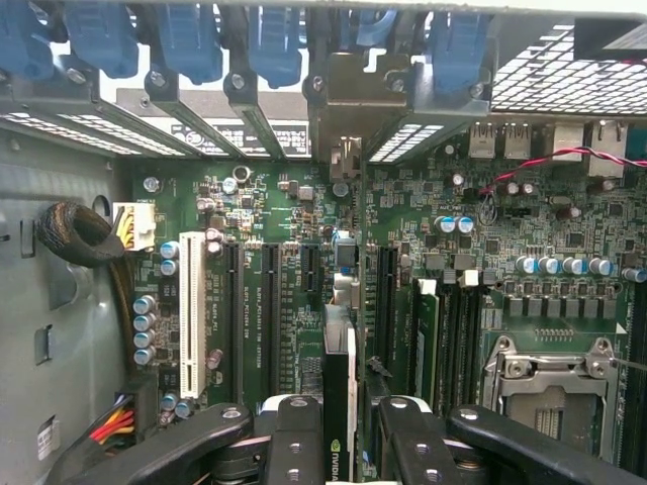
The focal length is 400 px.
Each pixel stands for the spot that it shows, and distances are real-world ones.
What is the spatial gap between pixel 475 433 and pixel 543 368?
0.497 feet

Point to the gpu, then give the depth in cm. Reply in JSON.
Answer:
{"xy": [338, 403], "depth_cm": 12.6}

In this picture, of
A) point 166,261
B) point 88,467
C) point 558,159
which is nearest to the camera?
point 88,467

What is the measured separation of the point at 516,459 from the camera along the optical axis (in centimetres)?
8.6

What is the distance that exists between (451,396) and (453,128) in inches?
6.16

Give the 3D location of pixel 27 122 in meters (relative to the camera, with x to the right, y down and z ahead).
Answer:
(-0.094, -0.040, 0.126)

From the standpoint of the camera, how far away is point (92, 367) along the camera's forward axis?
0.19 metres

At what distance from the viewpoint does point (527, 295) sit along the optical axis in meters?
0.22

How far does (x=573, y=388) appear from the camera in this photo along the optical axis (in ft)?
0.71

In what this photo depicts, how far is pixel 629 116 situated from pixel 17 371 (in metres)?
0.27

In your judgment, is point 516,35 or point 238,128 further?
point 238,128

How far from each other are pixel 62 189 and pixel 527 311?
9.18 inches

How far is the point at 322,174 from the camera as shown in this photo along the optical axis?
0.692 feet

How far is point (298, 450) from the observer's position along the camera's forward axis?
0.271 ft

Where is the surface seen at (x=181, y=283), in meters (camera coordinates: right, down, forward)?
(-0.072, 0.019, 0.203)

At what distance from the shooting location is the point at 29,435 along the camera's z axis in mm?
150

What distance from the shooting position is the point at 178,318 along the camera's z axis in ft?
0.70

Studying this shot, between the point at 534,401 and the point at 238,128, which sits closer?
the point at 238,128

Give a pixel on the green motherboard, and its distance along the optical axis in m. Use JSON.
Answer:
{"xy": [274, 212], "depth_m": 0.212}
